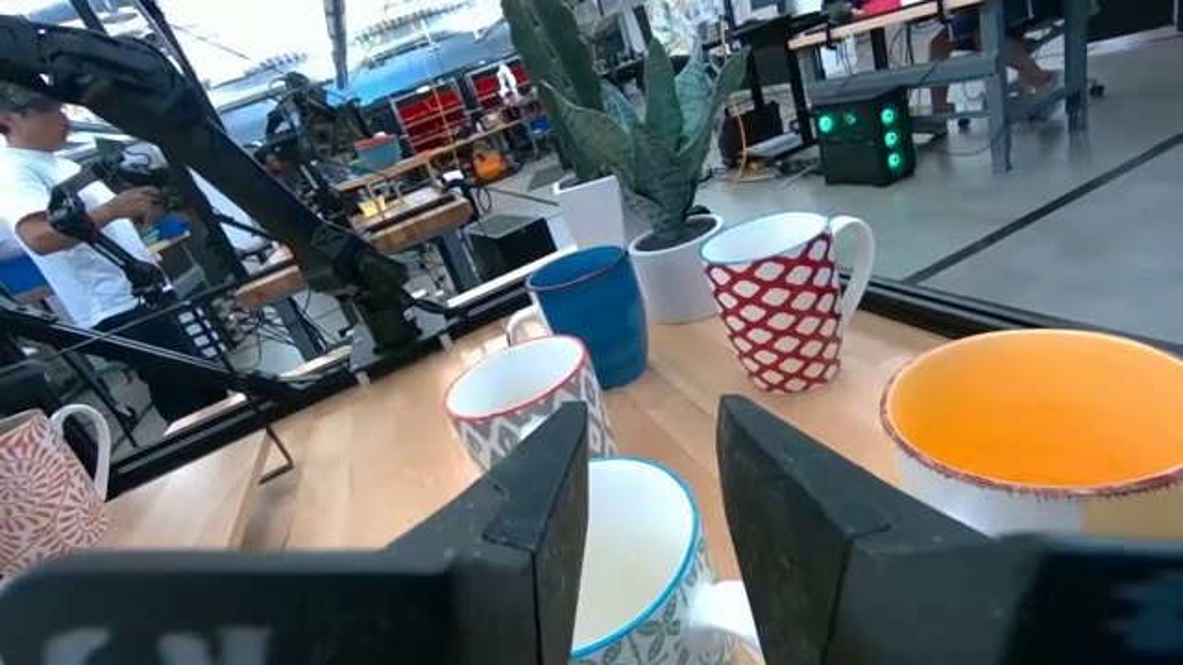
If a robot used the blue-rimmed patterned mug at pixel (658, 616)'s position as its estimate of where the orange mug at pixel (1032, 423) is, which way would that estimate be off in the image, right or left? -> left
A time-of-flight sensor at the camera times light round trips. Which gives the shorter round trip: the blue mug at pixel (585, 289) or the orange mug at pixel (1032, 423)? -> the orange mug
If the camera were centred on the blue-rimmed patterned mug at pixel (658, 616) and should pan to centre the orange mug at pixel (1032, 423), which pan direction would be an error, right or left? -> left
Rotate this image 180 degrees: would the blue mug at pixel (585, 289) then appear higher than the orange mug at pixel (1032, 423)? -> no
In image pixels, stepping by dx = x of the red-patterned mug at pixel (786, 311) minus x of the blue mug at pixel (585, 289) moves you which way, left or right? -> right
